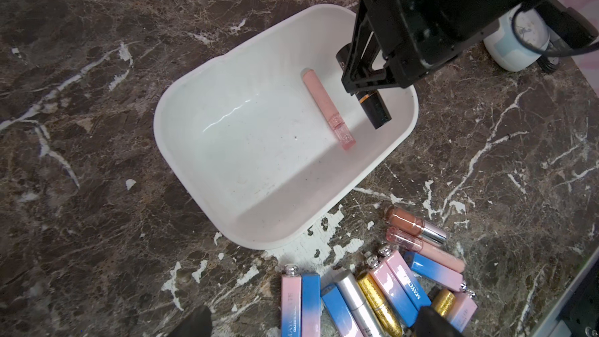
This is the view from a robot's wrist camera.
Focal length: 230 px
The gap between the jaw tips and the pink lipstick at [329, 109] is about 22.9 centimetres.
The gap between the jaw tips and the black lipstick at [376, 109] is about 18.9 centimetres.
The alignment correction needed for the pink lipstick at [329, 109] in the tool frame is 1.9 centimetres right and 4.5 centimetres up.
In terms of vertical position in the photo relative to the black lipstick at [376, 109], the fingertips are further down.
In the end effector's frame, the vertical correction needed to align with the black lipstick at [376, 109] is 5.3 centimetres up.
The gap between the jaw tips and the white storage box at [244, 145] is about 20.7 centimetres.
